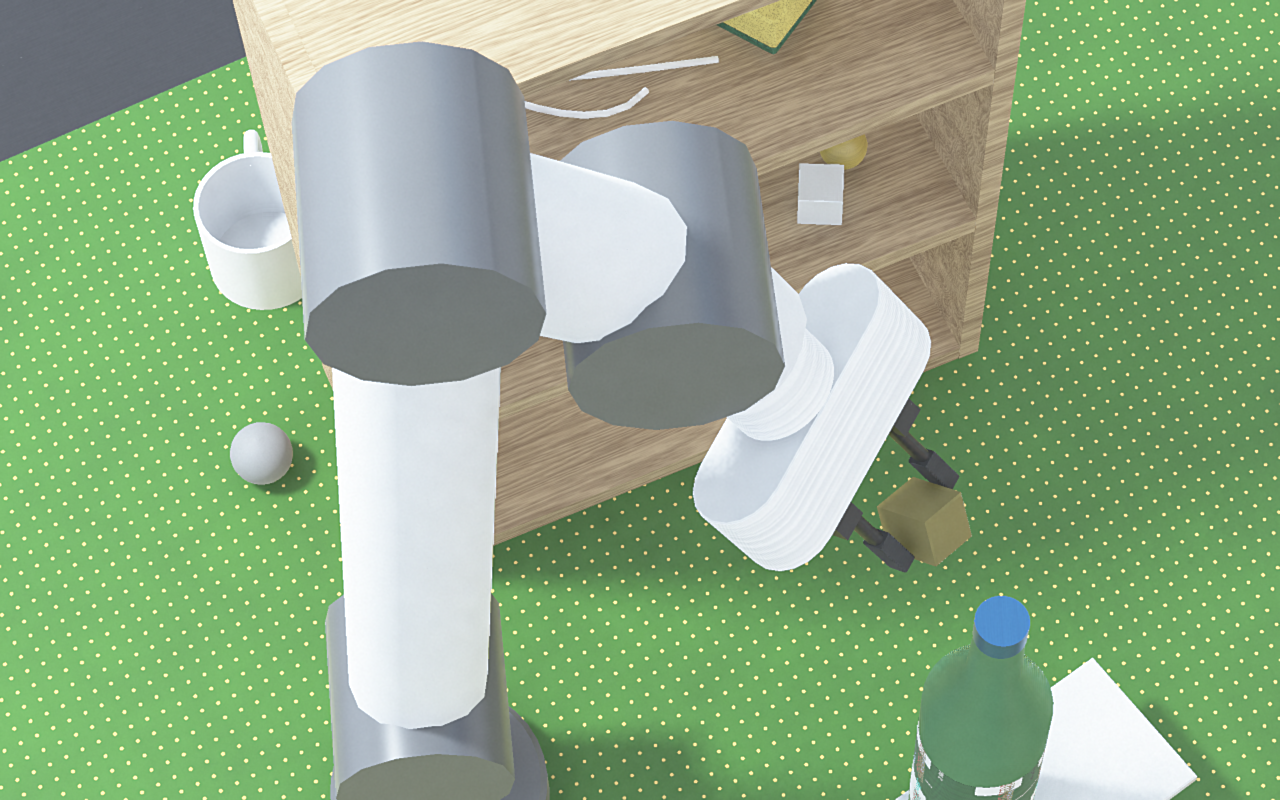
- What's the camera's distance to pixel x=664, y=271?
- 1.49 meters
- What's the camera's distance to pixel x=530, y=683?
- 2.07 meters
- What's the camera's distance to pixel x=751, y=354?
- 1.52 meters
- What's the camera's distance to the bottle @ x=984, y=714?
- 1.75 meters
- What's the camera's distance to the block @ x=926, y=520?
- 1.71 meters
